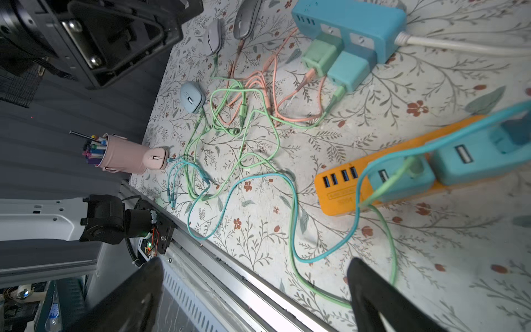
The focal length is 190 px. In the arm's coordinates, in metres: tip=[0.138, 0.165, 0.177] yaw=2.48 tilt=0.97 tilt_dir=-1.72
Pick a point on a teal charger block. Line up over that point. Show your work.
Teal charger block: pixel (349, 70)
Where the gripper would land: (338, 249)
Error right in the picture ≈ 0.046 m
Error up in the picture ≈ 0.199 m
Picture right, in the arm's axes = (cos(yaw), sin(yaw)) = (cos(2.48), sin(2.48)) = (-0.789, 0.614)
Picture up, in the arm's axes = (-sin(yaw), cos(yaw)) = (-0.614, -0.789)
Move = error right × picture right + error up × picture up = 0.046 × (-0.789, 0.614) + 0.199 × (-0.614, -0.789) = (-0.158, -0.129) m
Goal = tip + move = (0.138, 0.165) + (-0.158, -0.129) = (-0.020, 0.036) m
Distance to move = √((-0.158)² + (-0.129)²) = 0.204 m
Already lined up (within 0.02 m)? 0.204 ≥ 0.02, so no
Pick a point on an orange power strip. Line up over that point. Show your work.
Orange power strip: pixel (336, 182)
Where the gripper would land: (338, 249)
Error right in the picture ≈ 0.011 m
Error up in the picture ≈ 0.069 m
Picture right, in the arm's axes = (cos(yaw), sin(yaw)) = (cos(2.48), sin(2.48)) = (-0.789, 0.614)
Picture up, in the arm's axes = (-sin(yaw), cos(yaw)) = (-0.614, -0.789)
Move = error right × picture right + error up × picture up = 0.011 × (-0.789, 0.614) + 0.069 × (-0.614, -0.789) = (-0.051, -0.048) m
Goal = tip + move = (0.138, 0.165) + (-0.051, -0.048) = (0.087, 0.117) m
Distance to move = √((-0.051)² + (-0.048)²) = 0.070 m
Already lined up (within 0.02 m)? 0.070 ≥ 0.02, so no
